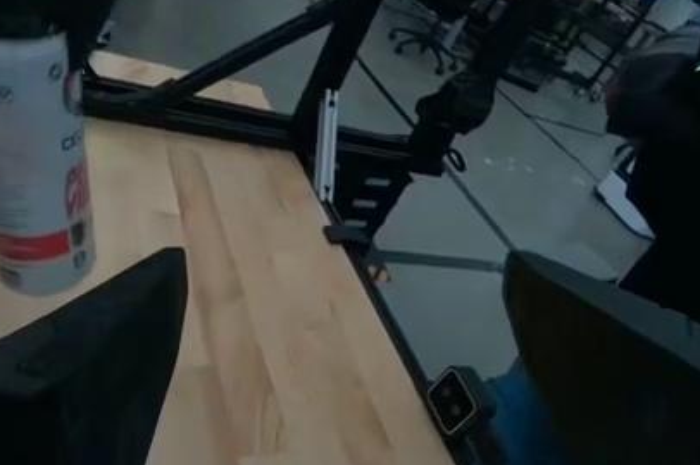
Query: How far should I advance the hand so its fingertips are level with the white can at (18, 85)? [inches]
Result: Roughly 6.0 in ahead of the tips.
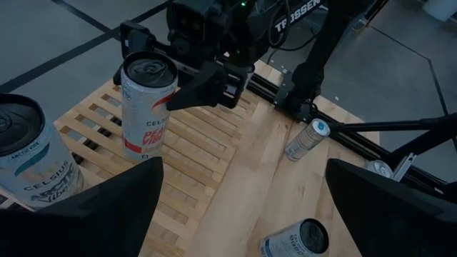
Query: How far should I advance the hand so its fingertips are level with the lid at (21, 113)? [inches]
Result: Roughly 2.6 in ahead of the tips.
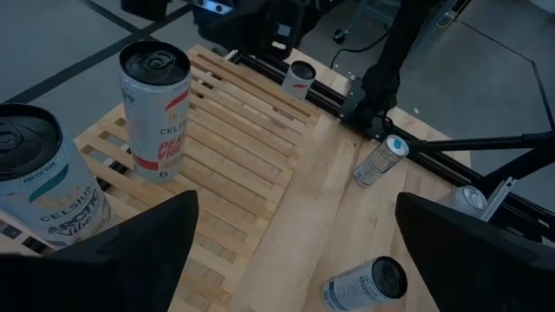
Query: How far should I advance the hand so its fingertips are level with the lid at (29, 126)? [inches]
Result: Roughly 2.7 in ahead of the tips.
